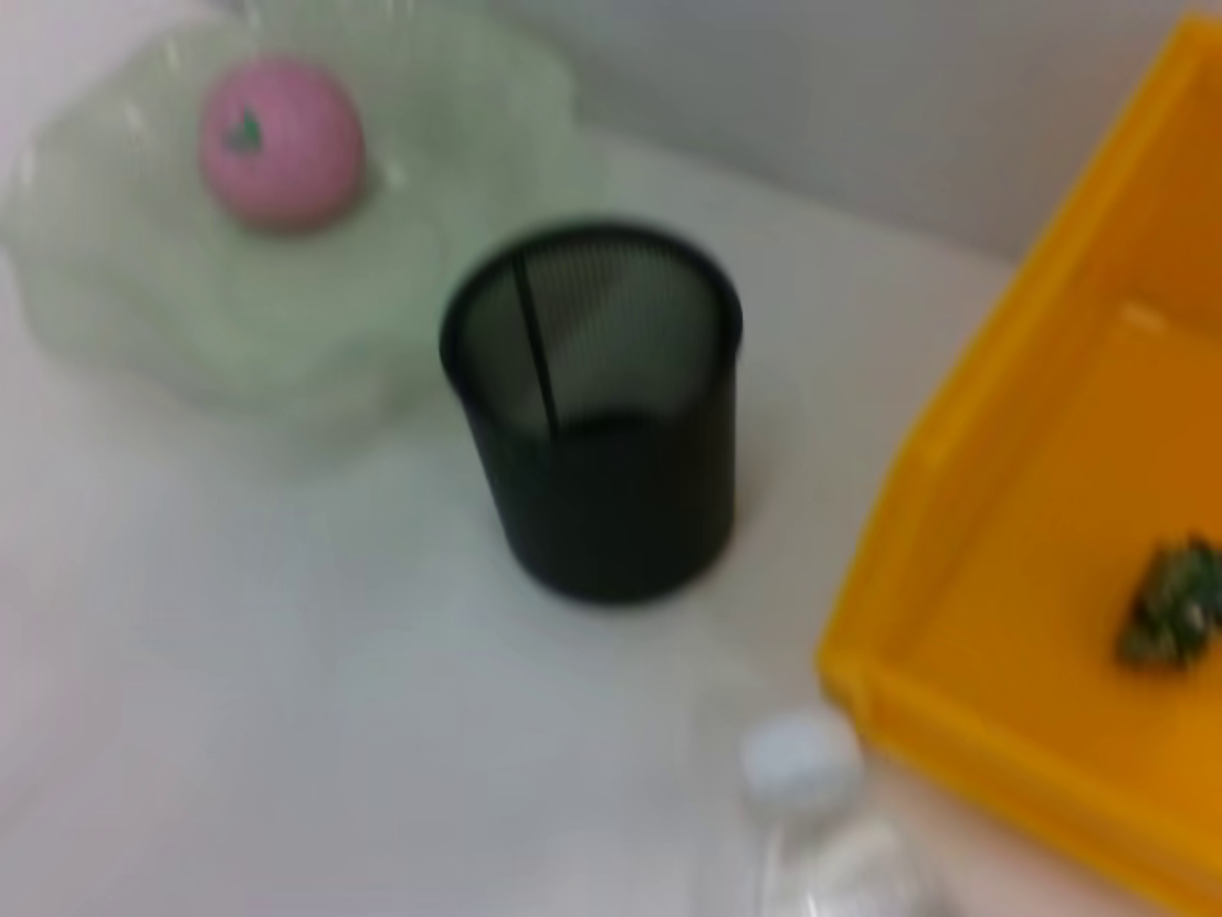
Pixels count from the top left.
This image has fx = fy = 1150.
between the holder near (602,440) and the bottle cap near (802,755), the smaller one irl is the bottle cap.
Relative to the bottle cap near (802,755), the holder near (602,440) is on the left in the image.
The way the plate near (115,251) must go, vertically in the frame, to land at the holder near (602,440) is down.
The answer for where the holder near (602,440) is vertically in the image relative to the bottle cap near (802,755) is up.
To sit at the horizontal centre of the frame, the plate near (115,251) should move right.
